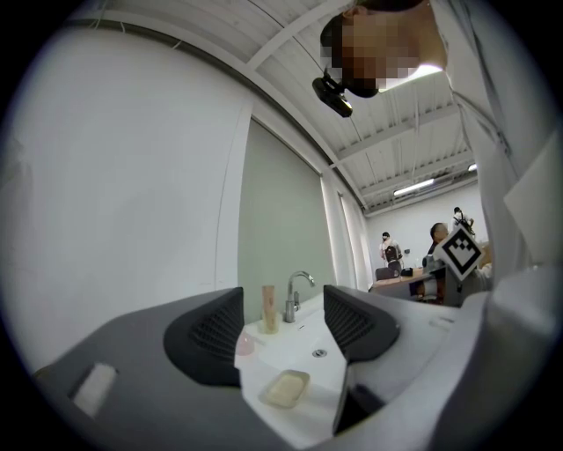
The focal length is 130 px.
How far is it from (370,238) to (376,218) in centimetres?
66.1

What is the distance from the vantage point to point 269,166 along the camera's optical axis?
118.9cm

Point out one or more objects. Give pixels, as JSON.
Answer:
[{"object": "soap dish", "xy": [286, 388]}]

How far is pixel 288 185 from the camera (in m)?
1.347

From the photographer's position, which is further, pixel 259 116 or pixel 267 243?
pixel 259 116

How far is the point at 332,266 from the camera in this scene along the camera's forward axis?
1.662 meters

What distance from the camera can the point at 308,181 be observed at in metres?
1.790

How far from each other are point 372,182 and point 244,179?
333.3 centimetres

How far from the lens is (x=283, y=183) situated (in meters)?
1.294

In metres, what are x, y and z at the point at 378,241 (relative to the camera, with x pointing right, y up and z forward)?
(2.953, -0.523, 3.555)

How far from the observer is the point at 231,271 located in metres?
0.502

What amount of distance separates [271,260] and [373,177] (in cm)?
320.7

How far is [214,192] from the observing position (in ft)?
1.764

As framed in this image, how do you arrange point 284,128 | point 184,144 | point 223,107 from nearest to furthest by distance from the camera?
point 184,144, point 223,107, point 284,128

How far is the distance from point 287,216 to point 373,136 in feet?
6.674

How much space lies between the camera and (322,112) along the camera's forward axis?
1408 mm

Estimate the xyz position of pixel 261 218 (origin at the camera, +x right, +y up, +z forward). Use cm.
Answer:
(-15.4, 4.3, 94.2)

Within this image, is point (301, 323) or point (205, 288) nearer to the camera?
point (205, 288)
